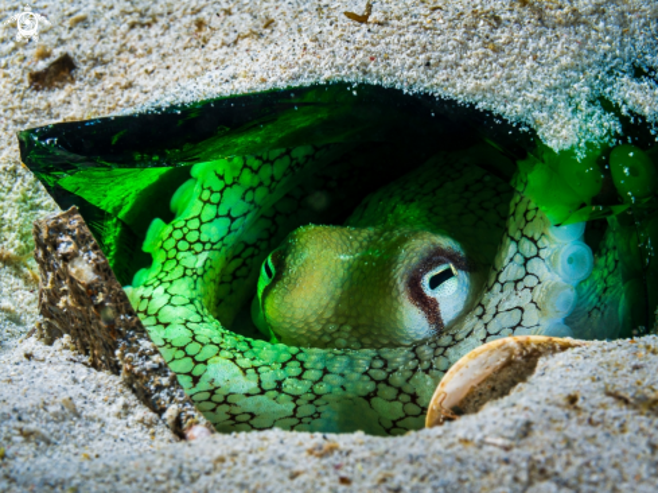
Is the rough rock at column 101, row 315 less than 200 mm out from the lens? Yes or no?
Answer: Yes.
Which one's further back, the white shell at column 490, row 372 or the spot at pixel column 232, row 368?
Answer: The spot at pixel column 232, row 368.
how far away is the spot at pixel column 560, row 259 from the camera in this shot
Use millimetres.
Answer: Approximately 123 mm.
